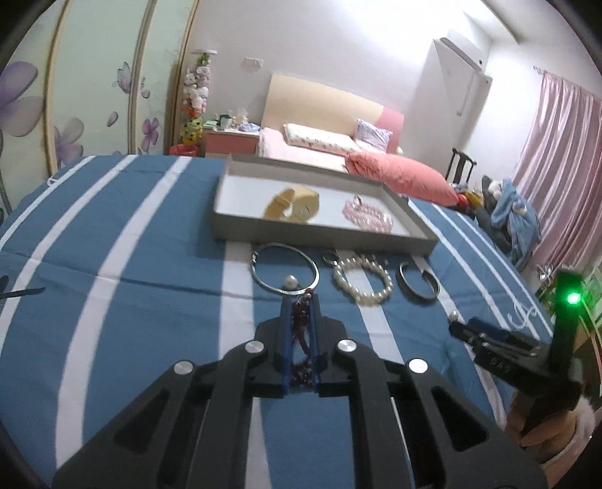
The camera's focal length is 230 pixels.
the surface at (216, 268) camera distance ... 21.4 centimeters
far object the surface at (344, 319) vs the surface at (365, 243) ... the surface at (365, 243)
measured depth of the surface at (201, 114) ... 168.9 centimeters
distance from camera to the surface at (475, 116) ... 207.4 centimeters
